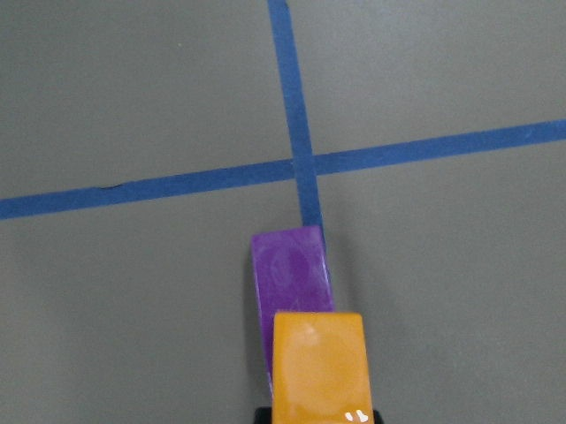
Question: Do you have the orange trapezoid in sight? True or false?
Answer: true

Question: How much distance separates the camera from the spot at x=495, y=117, in inches?
Answer: It's about 7.8 inches away.

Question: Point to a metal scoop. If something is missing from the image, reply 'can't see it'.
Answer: can't see it

Question: Where along the depth axis is the purple block located at x=291, y=269, counting from the camera, in inches? If something is missing from the image, reply 'can't see it'.
Answer: Somewhere near 6.9 inches.

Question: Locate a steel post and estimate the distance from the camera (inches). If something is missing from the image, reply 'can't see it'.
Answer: can't see it

